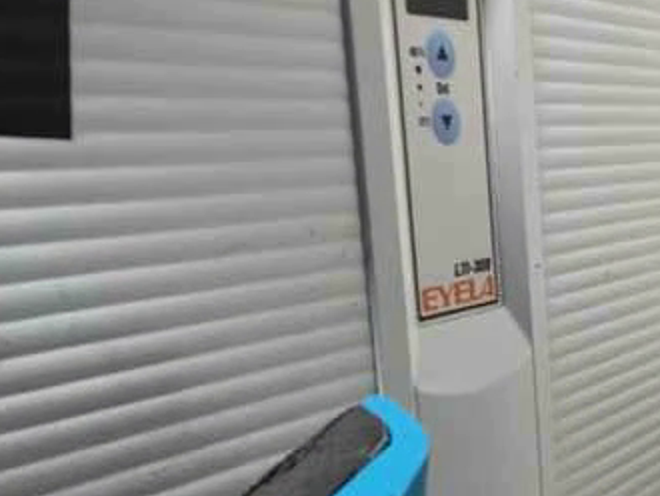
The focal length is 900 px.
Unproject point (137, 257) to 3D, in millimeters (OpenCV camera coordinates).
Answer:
(-21, 1, 100)

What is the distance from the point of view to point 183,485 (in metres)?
0.103

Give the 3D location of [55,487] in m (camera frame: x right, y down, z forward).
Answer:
(-0.029, 0.025, 0.095)

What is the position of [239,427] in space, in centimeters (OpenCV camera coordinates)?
(-1.1, 2.2, 10.7)

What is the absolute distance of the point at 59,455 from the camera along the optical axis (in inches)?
3.74

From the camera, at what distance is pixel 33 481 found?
9.3cm

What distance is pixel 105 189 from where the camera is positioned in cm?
9.8

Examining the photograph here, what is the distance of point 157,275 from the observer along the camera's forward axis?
0.332 ft

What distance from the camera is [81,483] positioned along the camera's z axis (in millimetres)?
96

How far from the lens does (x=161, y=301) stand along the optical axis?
4.00 inches

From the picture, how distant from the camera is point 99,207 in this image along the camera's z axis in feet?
0.320

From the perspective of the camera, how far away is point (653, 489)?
0.551ft
